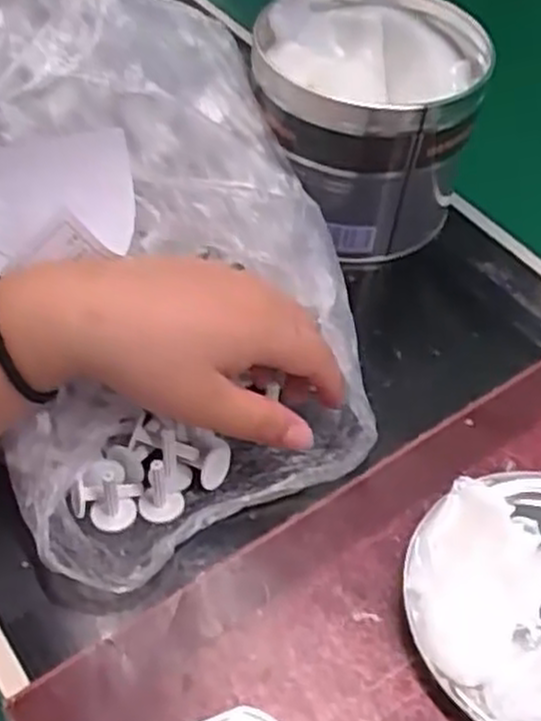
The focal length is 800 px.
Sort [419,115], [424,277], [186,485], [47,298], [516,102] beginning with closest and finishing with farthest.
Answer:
[47,298] → [186,485] → [419,115] → [424,277] → [516,102]

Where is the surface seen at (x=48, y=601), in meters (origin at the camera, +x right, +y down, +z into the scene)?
(-0.095, 0.103, 0.330)

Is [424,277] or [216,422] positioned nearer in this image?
[216,422]

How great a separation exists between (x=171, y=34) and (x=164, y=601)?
0.28m

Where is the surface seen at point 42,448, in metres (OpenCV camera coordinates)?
(-0.104, 0.040, 0.356)

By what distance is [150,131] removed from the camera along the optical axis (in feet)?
1.29

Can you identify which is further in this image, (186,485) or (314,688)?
(186,485)

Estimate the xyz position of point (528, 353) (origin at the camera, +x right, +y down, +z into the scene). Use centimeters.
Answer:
(14.1, -0.3, 44.9)

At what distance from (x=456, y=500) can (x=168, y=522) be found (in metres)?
0.13

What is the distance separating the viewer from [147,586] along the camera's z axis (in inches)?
13.12

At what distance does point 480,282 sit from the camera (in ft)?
1.59

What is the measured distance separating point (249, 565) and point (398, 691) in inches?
3.16

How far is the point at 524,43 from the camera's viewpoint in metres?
0.93

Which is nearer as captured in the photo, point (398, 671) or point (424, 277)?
point (398, 671)

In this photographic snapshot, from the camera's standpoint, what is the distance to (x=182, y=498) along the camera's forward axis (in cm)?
36.4

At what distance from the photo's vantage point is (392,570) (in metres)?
0.35

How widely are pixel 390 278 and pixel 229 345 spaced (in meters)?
0.19

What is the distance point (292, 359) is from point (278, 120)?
0.519ft

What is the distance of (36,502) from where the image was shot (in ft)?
1.10

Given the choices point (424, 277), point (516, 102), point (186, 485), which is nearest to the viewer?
point (186, 485)

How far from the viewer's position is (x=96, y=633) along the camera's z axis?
320mm

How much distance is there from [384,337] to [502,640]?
18.2 centimetres

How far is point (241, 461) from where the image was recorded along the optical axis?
0.38 meters
